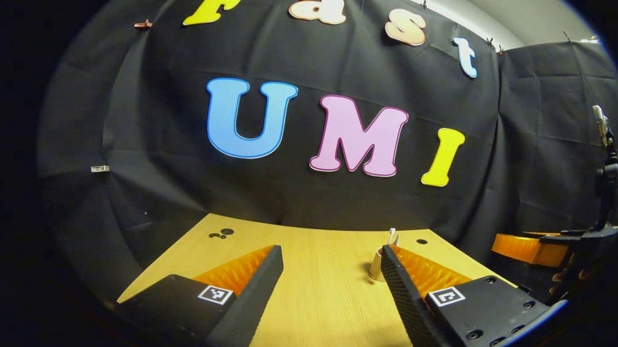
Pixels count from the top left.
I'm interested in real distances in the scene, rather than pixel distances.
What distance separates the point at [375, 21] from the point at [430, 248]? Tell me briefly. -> About 118.0cm apart.
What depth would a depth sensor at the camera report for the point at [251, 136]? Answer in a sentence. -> I'd estimate 71.4cm.
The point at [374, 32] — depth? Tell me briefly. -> Roughly 60.1cm from the viewpoint.
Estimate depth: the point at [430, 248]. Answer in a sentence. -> The camera is 74.0cm from the point at [430, 248].
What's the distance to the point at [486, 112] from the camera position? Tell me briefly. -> About 69.3cm from the camera.
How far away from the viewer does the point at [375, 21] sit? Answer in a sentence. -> The point at [375, 21] sits about 58.1cm away.
